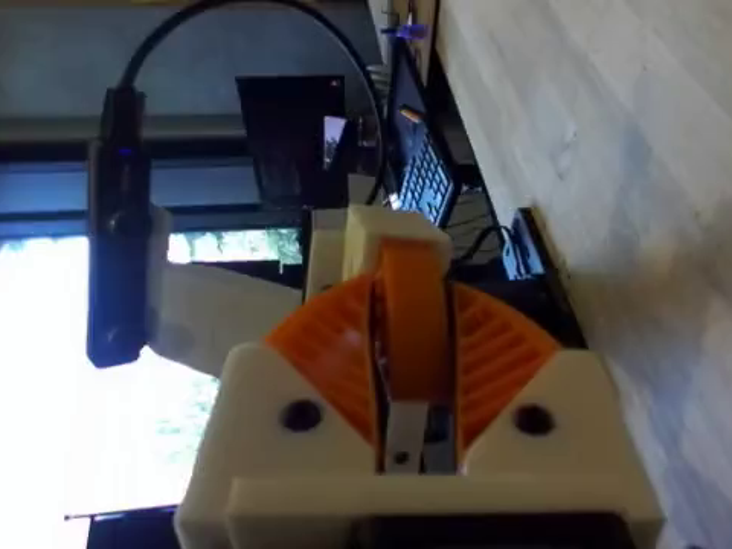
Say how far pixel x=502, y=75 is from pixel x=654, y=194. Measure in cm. ~28.2 centimeters.
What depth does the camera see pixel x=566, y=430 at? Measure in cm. ~12.0 centimeters.
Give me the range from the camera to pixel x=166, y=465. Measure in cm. ~284.5 centimeters.
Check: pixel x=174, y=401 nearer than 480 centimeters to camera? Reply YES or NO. YES.
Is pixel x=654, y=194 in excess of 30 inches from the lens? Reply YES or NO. NO.
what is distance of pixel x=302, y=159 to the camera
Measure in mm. ~2147 millimeters.
